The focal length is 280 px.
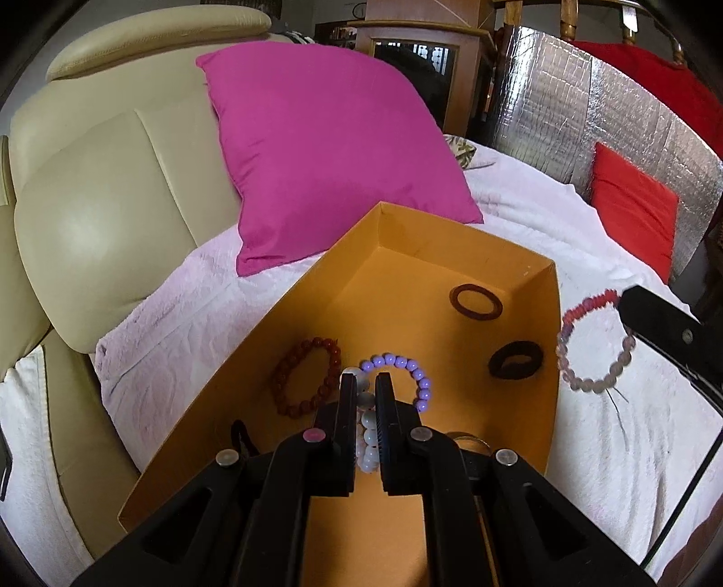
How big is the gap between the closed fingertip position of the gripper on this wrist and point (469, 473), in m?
0.073

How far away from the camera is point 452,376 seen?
0.703 ft

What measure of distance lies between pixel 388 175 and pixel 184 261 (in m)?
0.270

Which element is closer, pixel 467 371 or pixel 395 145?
pixel 467 371

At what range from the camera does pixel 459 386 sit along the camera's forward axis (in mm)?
209

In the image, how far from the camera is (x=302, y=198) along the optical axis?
267 mm

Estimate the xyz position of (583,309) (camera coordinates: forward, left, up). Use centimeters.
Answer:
(10.6, -11.1, 0.1)

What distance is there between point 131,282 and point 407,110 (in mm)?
446

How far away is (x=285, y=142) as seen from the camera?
9.85 inches

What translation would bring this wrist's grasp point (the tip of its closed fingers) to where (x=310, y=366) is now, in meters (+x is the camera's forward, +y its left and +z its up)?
(0.090, 0.041, -0.011)

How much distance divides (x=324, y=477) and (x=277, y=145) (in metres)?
0.297

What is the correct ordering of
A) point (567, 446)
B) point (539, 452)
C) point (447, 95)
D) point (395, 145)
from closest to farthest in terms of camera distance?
point (539, 452) → point (567, 446) → point (395, 145) → point (447, 95)

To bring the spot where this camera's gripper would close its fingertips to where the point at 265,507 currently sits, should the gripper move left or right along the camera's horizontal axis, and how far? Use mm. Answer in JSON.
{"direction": "left", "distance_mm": 21}

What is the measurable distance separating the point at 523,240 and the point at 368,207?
0.297 meters

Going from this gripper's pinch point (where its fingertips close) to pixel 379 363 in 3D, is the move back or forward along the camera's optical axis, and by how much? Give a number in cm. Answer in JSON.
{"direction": "forward", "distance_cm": 8.6}

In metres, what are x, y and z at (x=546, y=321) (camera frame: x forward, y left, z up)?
(0.204, -0.162, -0.010)

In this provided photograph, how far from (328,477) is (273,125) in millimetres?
318

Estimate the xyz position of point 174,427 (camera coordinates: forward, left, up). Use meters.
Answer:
(0.124, 0.108, -0.068)

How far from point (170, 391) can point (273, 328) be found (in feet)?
0.425

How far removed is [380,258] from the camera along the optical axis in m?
0.316

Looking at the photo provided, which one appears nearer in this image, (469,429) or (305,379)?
(469,429)

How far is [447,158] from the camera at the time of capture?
38.1 centimetres

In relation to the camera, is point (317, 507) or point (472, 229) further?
point (472, 229)

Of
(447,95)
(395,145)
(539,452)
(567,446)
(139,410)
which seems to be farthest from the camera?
(447,95)

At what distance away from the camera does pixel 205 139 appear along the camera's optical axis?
0.277 meters

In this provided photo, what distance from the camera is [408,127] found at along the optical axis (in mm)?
331

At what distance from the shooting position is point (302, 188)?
0.263 meters
